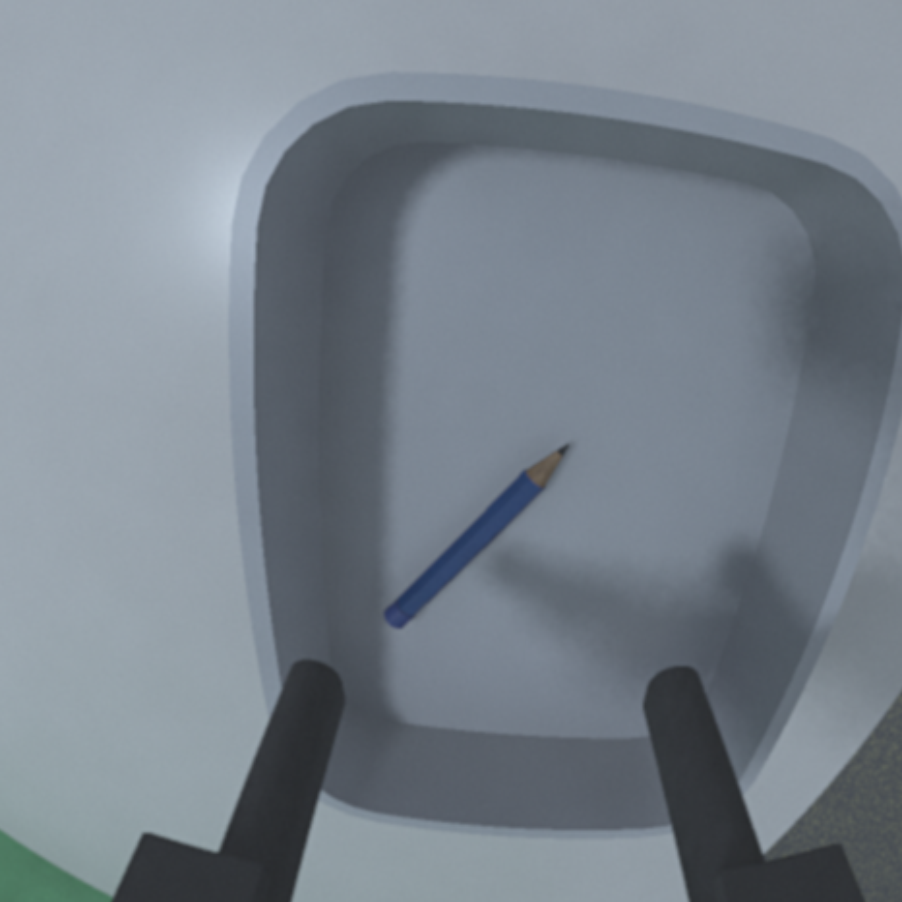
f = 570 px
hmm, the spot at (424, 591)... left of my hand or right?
left
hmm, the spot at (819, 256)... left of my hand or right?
right
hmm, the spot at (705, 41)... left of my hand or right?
right
